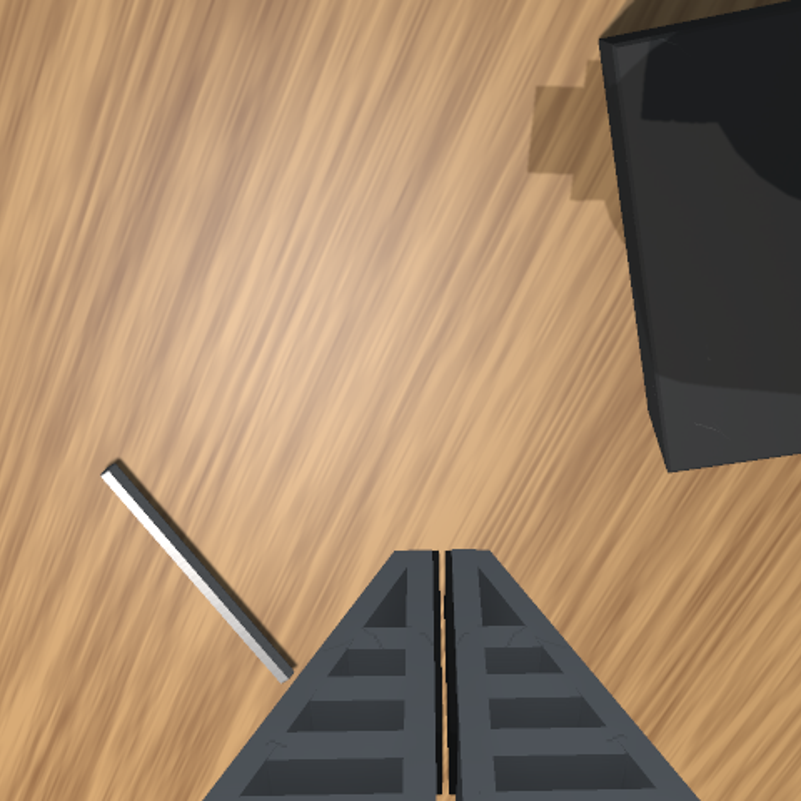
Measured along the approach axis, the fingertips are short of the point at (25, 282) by 15.3 centimeters.
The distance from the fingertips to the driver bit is 18.7 centimeters.
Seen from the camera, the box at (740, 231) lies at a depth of 21.1 centimeters.
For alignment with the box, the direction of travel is right.
